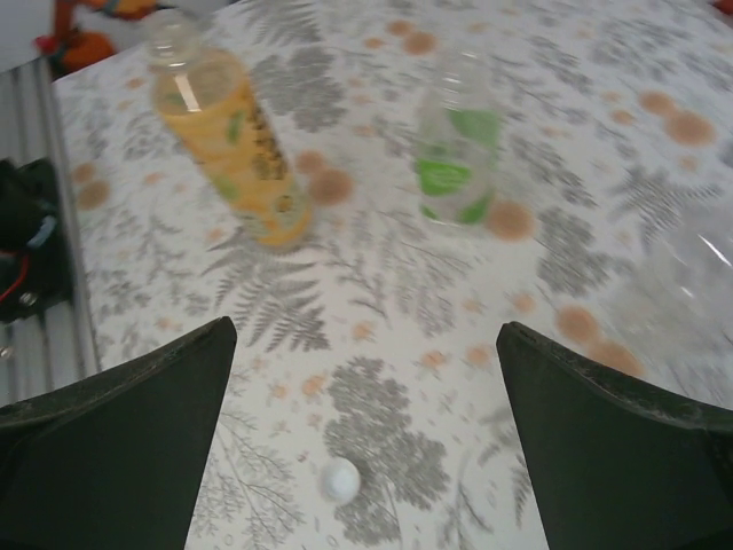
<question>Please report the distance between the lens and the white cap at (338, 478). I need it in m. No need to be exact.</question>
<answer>0.32 m.</answer>
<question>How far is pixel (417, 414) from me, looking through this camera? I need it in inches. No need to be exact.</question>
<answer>13 in.</answer>
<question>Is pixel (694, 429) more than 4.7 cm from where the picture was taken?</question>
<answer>Yep.</answer>
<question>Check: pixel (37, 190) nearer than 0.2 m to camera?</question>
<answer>Nope.</answer>
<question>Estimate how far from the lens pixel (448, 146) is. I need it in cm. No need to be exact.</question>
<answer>31 cm.</answer>
